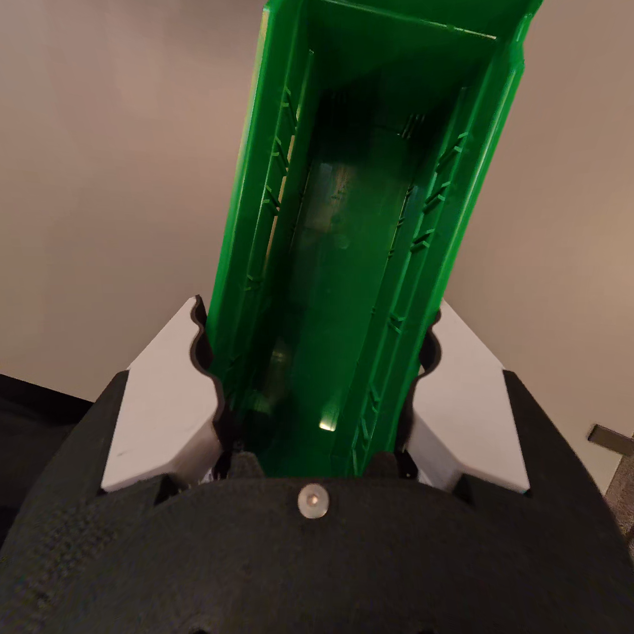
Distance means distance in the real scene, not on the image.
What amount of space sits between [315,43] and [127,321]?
0.294m

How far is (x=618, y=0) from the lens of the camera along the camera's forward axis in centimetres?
23.0

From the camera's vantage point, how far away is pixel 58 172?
0.906 ft

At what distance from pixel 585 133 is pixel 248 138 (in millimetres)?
318

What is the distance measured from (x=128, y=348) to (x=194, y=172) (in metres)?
0.201

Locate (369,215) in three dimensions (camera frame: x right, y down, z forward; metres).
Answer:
(0.038, -0.073, 0.192)

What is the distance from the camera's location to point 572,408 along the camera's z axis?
0.889ft

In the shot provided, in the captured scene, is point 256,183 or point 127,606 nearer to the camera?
point 127,606

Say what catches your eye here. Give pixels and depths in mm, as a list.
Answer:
- long green bin (343,308): 200 mm

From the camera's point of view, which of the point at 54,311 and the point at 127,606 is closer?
the point at 127,606

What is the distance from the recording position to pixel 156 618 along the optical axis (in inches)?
1.46

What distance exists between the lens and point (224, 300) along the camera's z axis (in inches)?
4.84

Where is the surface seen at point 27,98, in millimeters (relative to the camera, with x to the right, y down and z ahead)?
(-293, -221, 269)

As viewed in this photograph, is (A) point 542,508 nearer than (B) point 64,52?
Yes

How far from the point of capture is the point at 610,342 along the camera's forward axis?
0.262 metres

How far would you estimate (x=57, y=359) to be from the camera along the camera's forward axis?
299mm

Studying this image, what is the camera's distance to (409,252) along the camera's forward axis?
0.512 ft

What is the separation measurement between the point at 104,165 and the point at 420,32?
1.001 ft
